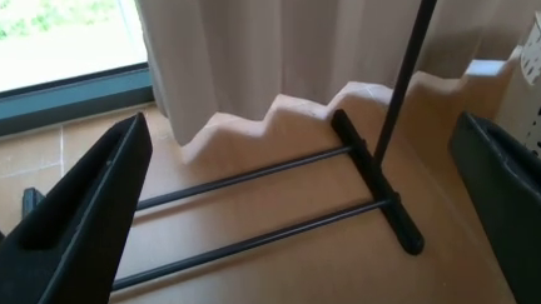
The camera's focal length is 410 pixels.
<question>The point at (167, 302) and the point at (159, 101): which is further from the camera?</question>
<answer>The point at (159, 101).</answer>
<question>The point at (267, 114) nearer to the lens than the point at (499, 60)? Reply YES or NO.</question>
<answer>YES.</answer>
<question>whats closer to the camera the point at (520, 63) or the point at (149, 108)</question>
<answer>The point at (520, 63).</answer>
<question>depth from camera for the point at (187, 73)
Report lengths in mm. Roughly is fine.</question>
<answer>Approximately 868 millimeters.</answer>
